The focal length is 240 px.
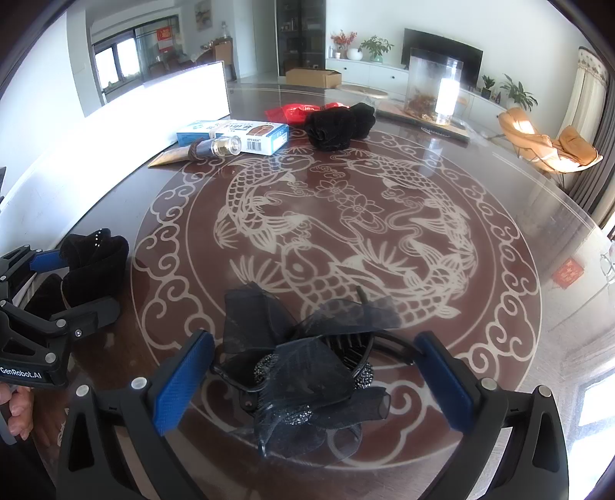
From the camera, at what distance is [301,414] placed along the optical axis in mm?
75

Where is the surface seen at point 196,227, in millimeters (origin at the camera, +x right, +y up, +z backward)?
(-87, 28, -164)

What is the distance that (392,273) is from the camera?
139 millimetres

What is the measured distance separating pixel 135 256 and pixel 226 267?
0.087 meters

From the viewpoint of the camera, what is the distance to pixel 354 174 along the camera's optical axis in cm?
20.1

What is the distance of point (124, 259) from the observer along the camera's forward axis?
0.419 feet

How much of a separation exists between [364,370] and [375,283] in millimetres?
57

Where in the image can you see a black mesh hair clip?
(304, 369)

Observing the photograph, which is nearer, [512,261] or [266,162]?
[512,261]

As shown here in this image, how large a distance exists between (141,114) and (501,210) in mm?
435

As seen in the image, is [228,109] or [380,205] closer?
[380,205]

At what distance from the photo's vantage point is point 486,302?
12.4 centimetres

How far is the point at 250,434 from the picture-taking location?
0.284 feet

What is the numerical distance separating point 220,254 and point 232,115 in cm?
30.3

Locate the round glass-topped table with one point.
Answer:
(346, 215)

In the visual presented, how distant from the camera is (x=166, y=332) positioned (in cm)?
11.5

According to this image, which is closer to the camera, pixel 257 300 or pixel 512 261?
pixel 257 300

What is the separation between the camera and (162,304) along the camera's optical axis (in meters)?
0.126

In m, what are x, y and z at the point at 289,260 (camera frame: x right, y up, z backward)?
(-0.014, 0.002, -0.145)
